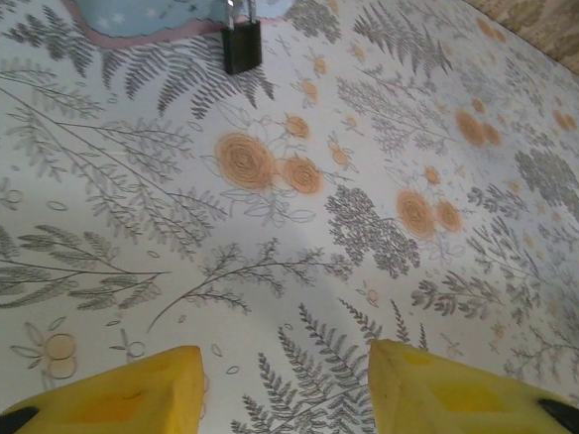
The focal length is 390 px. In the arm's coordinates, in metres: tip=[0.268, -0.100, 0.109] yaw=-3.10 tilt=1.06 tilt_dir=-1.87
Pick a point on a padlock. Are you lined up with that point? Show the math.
Padlock: pixel (241, 37)
Spot straight below the gripper: (173, 395)
Offset right in the picture ≈ 0.009 m
Offset up in the picture ≈ 0.210 m
Picture right, in the arm's axes = (cos(yaw), sin(yaw)) = (cos(-3.10), sin(-3.10)) = (-0.999, -0.042)
Picture up, in the arm's axes = (-sin(yaw), cos(yaw)) = (0.042, -0.999)
Move = offset right × picture right + offset up × picture up = 0.009 × (-0.999, -0.042) + 0.210 × (0.042, -0.999) = (0.000, -0.210) m
Target = tip + move = (0.268, -0.100) + (0.000, -0.210) = (0.268, -0.310) m
Length of the move = √(0.000² + (-0.210)²) = 0.210 m
Lined up (within 0.02 m)? 0.210 ≥ 0.02, so no
